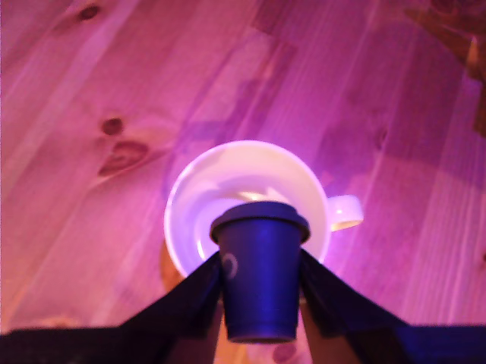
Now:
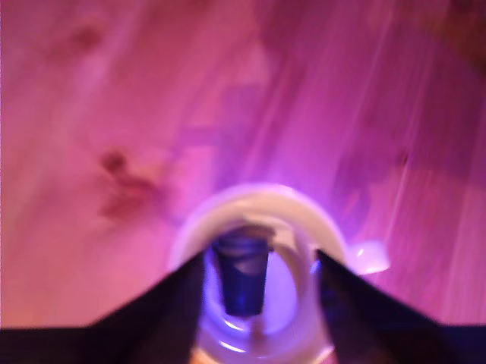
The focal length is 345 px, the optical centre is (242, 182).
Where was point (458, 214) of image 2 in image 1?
[430, 186]
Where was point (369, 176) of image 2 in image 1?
[350, 149]
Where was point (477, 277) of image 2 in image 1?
[445, 243]
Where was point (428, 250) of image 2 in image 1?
[401, 217]
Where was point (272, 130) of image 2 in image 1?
[262, 104]
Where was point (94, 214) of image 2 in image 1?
[94, 173]
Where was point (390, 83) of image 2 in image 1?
[373, 66]
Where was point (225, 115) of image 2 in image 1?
[220, 89]
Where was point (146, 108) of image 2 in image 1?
[145, 78]
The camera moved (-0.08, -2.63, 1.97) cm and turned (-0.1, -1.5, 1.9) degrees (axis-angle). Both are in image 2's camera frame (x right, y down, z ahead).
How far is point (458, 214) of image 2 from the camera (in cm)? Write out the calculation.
Match in image 1: (430, 186)
Lens distortion: small
With the camera's turn undone = (430, 186) rotated by (0.1, 1.5, -1.9) degrees = (442, 179)
Parallax in y = 179 - 214 = -35 px
Pixels from centre = 179 - 182 = -3 px
Depth = (focal length * move down - pixels from centre * move ahead) / parallax = (345 * (-2.63) - (-3) * 1.97) / (-35) = (-907.35 - (-5.91)) / (-35) = -901.44 / (-35) = 25.8 cm
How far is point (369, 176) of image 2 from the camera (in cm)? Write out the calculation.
Match in image 1: (350, 149)
Lens distortion: small
With the camera's turn undone = (350, 149) rotated by (0.1, 1.5, -1.9) degrees = (359, 144)
Parallax in y = 144 - 176 = -32 px
Pixels from centre = 144 - 182 = -38 px
Depth = (focal length * move down - pixels from centre * move ahead) / parallax = (345 * (-2.63) - (-38) * 1.97) / (-32) = (-907.35 - (-74.86)) / (-32) = -832.49 / (-32) = 26.0 cm
